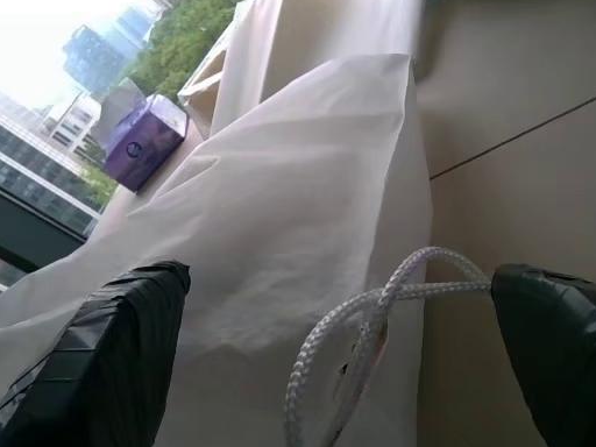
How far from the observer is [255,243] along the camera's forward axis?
5.76 inches

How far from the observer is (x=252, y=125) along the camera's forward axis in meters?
0.202

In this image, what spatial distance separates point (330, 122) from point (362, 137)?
1.9cm

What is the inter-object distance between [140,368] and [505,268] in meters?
0.073

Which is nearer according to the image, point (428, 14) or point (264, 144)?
point (264, 144)

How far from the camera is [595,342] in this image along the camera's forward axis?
0.213 ft

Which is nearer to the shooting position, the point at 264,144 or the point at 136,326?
the point at 136,326

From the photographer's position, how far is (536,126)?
0.595 ft

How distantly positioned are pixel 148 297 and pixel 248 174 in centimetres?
9.8

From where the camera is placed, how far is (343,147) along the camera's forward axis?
0.574ft

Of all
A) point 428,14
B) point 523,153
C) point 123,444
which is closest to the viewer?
point 123,444

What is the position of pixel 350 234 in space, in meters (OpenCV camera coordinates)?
(0.016, 0.003, 0.140)

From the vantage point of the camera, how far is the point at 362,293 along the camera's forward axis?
4.27 inches

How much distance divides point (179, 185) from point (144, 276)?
0.102 m

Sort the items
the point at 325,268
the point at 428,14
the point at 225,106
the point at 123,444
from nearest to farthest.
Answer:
the point at 123,444
the point at 325,268
the point at 428,14
the point at 225,106

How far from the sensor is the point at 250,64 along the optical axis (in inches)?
15.80

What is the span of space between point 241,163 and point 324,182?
3.6 centimetres

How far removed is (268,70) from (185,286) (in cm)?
29.9

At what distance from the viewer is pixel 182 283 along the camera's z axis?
10.2cm

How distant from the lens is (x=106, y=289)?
7.9 cm

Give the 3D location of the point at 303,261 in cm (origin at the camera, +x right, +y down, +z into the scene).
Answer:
(0.1, 1.1, 13.7)

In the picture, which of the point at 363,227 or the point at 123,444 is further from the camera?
the point at 363,227

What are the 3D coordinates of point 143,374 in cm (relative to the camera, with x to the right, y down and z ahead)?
(-2.6, 2.5, 7.5)
